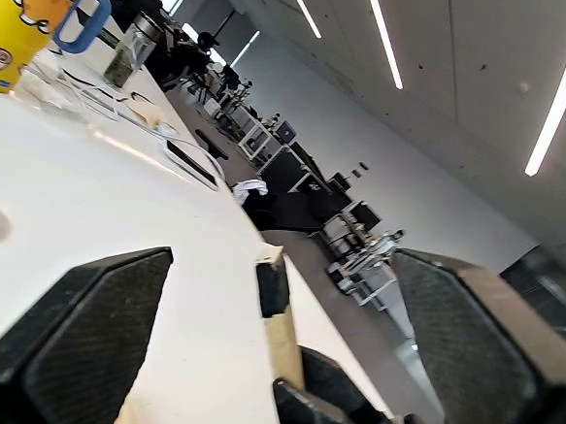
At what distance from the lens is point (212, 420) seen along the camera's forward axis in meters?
0.245

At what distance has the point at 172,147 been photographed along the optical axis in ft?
2.300

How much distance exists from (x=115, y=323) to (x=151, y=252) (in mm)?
24

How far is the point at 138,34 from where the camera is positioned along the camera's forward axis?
730 mm

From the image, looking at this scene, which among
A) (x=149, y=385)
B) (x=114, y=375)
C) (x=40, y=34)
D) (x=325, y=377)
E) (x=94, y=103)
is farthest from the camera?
(x=94, y=103)

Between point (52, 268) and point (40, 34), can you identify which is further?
point (40, 34)

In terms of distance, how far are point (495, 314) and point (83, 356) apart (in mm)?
78

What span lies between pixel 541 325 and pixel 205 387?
287mm

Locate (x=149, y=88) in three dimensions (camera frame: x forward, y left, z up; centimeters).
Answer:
(106.2, 46.8, 42.7)

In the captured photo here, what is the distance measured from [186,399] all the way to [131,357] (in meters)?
0.221

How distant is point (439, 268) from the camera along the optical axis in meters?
0.069

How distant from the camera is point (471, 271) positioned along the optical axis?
6.6 cm

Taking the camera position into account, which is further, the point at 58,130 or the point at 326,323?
the point at 326,323

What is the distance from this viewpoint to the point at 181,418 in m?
0.226

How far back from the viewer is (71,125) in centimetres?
46.5

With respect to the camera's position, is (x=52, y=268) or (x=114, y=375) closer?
(x=114, y=375)

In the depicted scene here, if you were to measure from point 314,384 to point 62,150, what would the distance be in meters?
0.430

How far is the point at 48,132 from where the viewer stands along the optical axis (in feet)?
1.319

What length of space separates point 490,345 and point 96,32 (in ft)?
1.901

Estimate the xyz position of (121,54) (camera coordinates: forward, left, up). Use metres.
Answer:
(0.743, 0.391, 0.379)

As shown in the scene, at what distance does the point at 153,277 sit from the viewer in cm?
8.3

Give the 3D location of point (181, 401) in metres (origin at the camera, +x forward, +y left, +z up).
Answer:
(0.238, 0.087, -0.162)

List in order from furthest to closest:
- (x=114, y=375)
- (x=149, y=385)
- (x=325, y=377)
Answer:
1. (x=149, y=385)
2. (x=325, y=377)
3. (x=114, y=375)
